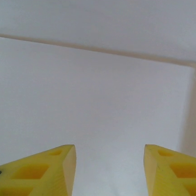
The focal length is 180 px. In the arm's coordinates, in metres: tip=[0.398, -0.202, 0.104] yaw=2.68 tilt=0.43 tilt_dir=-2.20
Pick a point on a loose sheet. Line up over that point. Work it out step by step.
Loose sheet: at (96, 15)
Where the gripper would land: (103, 121)
Offset right in the image ≈ -0.006 m
Offset up in the image ≈ 0.103 m
Image right, in the arm's axes = (cos(yaw), sin(yaw)) = (cos(2.68), sin(2.68)) = (-0.895, 0.445)
Image up, in the arm's axes = (-sin(yaw), cos(yaw)) = (-0.445, -0.895)
Move = offset right × image right + offset up × image up = -0.006 × (-0.895, 0.445) + 0.103 × (-0.445, -0.895) = (-0.040, -0.095) m
New position = tip + move = (0.398, -0.202) + (-0.040, -0.095) = (0.358, -0.297) m
Length of the move = √((-0.040)² + (-0.095)²) = 0.103 m
Lined up already (within 0.02 m)? 0.103 ≥ 0.02, so no
